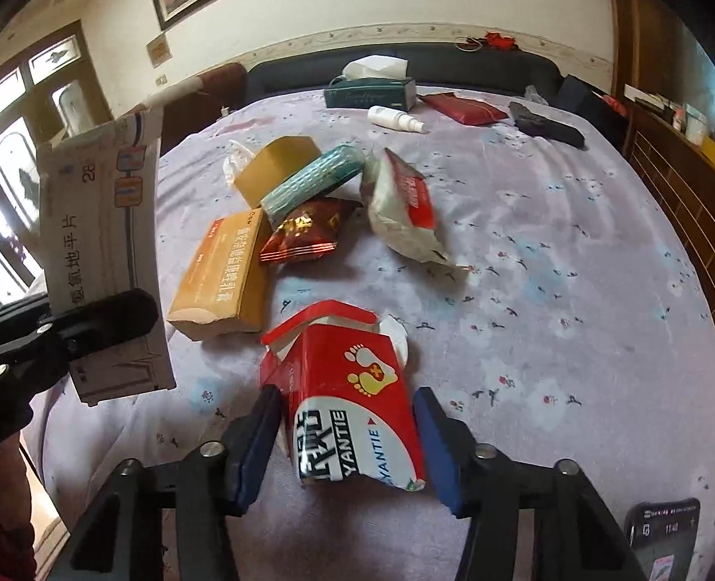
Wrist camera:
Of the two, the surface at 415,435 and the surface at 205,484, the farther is the surface at 415,435.
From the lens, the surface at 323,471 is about 7.6 centimetres away.
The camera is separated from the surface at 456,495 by 6.0 centimetres.
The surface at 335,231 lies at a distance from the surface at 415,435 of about 13.3 centimetres.
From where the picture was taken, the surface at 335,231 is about 18.8 centimetres away.
